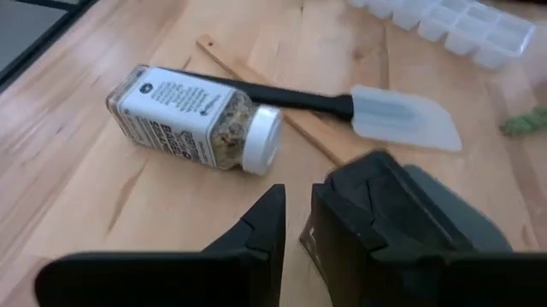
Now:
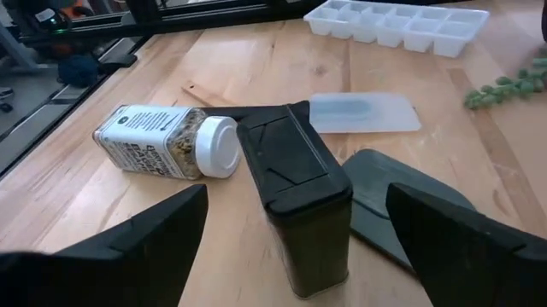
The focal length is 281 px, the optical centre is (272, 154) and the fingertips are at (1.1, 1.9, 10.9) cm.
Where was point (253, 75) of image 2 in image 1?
[281, 43]
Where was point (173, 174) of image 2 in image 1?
[203, 161]
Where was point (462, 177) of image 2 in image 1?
[496, 208]
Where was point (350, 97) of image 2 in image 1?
[394, 99]
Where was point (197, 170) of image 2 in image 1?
[236, 163]
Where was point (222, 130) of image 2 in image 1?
[275, 127]
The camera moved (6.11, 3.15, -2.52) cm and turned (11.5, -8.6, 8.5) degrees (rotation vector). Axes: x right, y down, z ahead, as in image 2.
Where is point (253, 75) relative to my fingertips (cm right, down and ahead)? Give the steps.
Match in image 1: (281, 43)
Lens distortion: small
With the camera's turn undone = (281, 43) rotated by (-11.5, 8.6, -8.5) degrees = (310, 100)
Disparity in x = 310 - 253 = 57 px
Pixels from centre = 310 - 272 = 38 px
Depth = (focal length · move right - pixels from centre · move ahead) / disparity = (281 · 6.11 - 38 · (-2.52)) / 57 = (1716.91 - (-95.76)) / 57 = 1812.67 / 57 = 31.8 cm
Right of the camera = (x - centre x) · depth / focal length = (253 - 272) · 31.8 / 281 = -2.2 cm
Down from the camera = (y - centre y) · depth / focal length = (75 - 154) · 31.8 / 281 = -8.9 cm
Offset = (right, down, depth) - fingertips = (-2.2, -8.9, 31.8) - (1.1, 1.9, 10.9) = (-3.3, -10.8, 20.9) cm
Between the fingers? no
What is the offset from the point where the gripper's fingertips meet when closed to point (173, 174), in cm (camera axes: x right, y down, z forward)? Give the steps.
Match in image 1: (203, 161)
Lens distortion: small
With the camera's turn undone = (203, 161) rotated by (-11.5, 8.6, -8.5) degrees = (251, 225)
Disparity in x = 251 - 173 = 78 px
Pixels from centre = 251 - 272 = -21 px
Depth = (focal length · move right - pixels from centre · move ahead) / disparity = (281 · 6.11 - (-21) · (-2.52)) / 78 = (1716.91 - 52.92) / 78 = 1663.99 / 78 = 21.3 cm
Right of the camera = (x - centre x) · depth / focal length = (173 - 272) · 21.3 / 281 = -7.5 cm
Down from the camera = (y - centre y) · depth / focal length = (174 - 154) · 21.3 / 281 = 1.5 cm
Offset = (right, down, depth) - fingertips = (-7.5, 1.5, 21.3) - (1.1, 1.9, 10.9) = (-8.6, -0.4, 10.4) cm
Between the fingers? no
